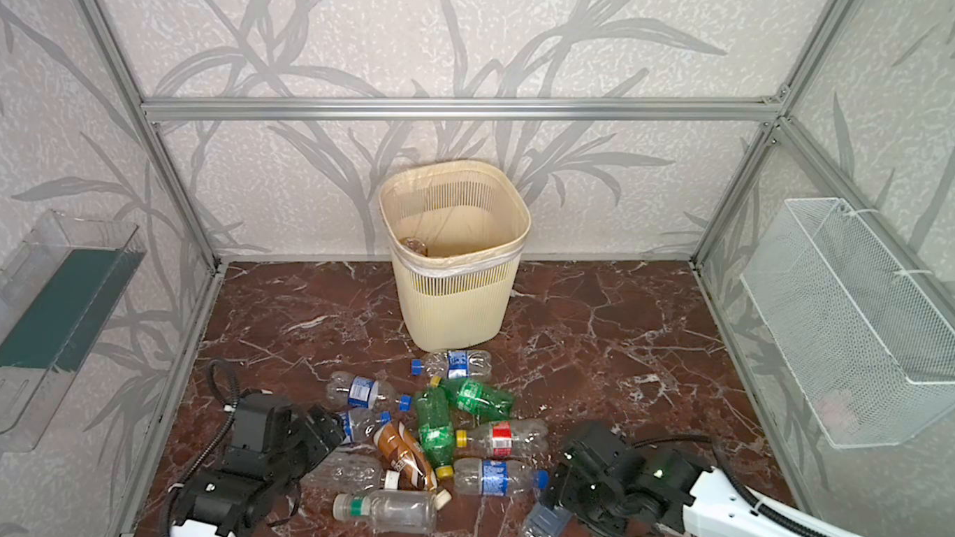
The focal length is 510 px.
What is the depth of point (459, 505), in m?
0.869
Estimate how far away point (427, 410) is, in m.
0.926
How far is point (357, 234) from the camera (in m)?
1.237
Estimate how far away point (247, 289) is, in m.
1.185
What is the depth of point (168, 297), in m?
1.108
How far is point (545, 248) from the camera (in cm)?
127.3
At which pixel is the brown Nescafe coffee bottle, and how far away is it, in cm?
(397, 438), 88.3 cm
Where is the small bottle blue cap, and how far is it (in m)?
(448, 364), 1.010 m
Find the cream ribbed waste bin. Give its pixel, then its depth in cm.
(457, 232), 110.5 cm
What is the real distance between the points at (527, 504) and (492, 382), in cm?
24.0
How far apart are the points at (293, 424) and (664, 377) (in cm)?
73.3
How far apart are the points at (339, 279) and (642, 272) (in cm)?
71.9
